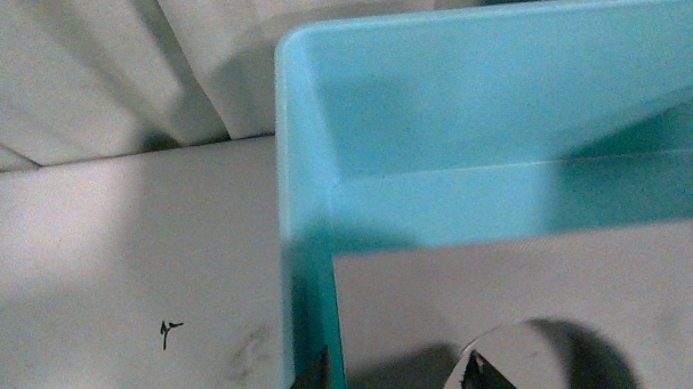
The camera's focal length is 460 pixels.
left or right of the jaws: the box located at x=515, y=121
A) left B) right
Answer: B
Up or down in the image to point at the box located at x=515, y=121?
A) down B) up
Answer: B
